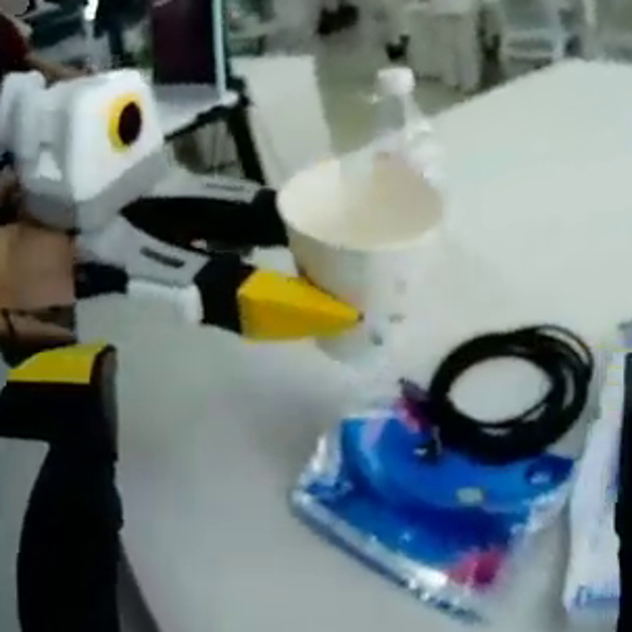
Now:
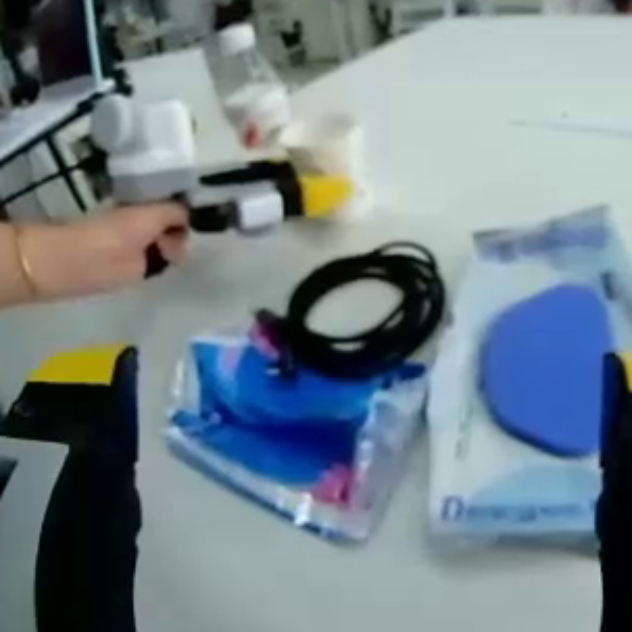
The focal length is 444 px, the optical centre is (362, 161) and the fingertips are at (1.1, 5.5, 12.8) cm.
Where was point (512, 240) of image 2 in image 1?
out of view
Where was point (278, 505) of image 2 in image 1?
[409, 582]
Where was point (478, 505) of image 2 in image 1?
[606, 595]
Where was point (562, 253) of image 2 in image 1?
out of view
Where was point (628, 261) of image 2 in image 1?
out of view
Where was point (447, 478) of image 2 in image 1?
[582, 569]
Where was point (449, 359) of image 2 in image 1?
[593, 455]
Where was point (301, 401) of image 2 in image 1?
[446, 486]
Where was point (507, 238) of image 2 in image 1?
out of view
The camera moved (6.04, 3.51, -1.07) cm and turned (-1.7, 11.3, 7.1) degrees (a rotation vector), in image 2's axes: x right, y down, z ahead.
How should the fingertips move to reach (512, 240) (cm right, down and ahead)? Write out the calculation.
Same point in image 1: out of view, so can't triangulate
Depth ≈ 28.6 cm
Right of the camera ≈ 10.1 cm
Down from the camera ≈ 5.4 cm
Offset = (right, down, depth) - fingertips = (10.1, 5.4, 28.6) - (1.1, 5.5, 12.8) = (9.0, -0.1, 15.8) cm
Between the fingers? no
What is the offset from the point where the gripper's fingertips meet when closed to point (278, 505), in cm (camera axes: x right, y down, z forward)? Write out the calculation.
Same point in image 1: (409, 582)
Lens distortion: too large to triangulate
Depth ≈ 16.2 cm
Right of the camera ≈ -4.0 cm
Down from the camera ≈ 16.5 cm
Offset = (right, down, depth) - fingertips = (-4.0, 16.5, 16.2) - (1.1, 5.5, 12.8) = (-5.1, 11.0, 3.4) cm
Between the fingers? no
